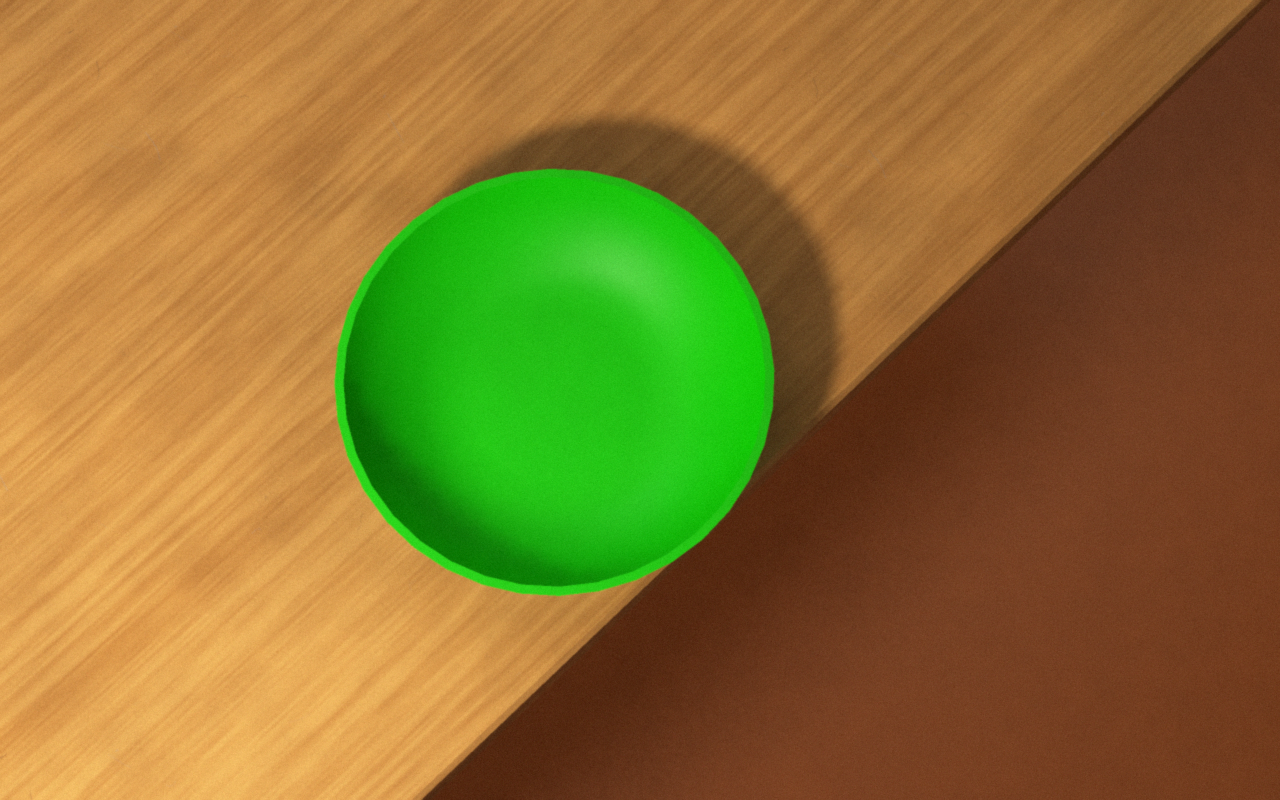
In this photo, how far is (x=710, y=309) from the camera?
0.680 meters

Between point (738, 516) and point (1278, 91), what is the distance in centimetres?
56.4

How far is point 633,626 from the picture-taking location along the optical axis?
1.504 m

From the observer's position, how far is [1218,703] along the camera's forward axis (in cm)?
149.5

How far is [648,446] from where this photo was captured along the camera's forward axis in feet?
2.239

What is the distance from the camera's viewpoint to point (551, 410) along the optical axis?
0.685 m

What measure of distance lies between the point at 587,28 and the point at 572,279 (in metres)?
0.097

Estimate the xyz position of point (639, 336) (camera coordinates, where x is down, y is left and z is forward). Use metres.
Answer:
(-0.022, 0.000, 0.692)

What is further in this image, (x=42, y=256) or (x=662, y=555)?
(x=42, y=256)

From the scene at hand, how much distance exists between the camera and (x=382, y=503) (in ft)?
2.129

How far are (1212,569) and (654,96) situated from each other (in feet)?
3.090

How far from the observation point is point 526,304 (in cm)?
69.4

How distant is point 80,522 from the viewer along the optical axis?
0.679m

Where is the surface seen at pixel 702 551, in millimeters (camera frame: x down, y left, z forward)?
(116, -48, 1517)

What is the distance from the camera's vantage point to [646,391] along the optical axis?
687mm

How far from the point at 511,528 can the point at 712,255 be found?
0.115 metres

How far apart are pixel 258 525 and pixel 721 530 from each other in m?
0.866

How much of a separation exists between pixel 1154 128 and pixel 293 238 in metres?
1.058

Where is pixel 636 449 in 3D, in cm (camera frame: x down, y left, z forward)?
(1.7, 0.1, 68.2)
